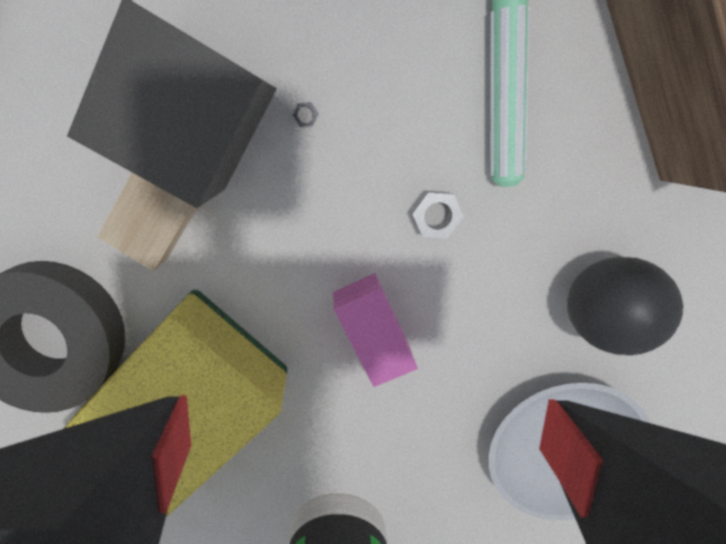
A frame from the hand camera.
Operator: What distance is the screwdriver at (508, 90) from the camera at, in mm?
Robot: about 201 mm
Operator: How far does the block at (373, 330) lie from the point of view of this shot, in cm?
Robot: about 22 cm
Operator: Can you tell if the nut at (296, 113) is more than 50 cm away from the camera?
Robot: no
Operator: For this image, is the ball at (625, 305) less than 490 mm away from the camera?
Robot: yes
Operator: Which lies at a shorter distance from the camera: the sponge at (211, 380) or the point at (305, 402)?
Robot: the sponge at (211, 380)
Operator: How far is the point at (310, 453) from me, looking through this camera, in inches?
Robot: about 10 in
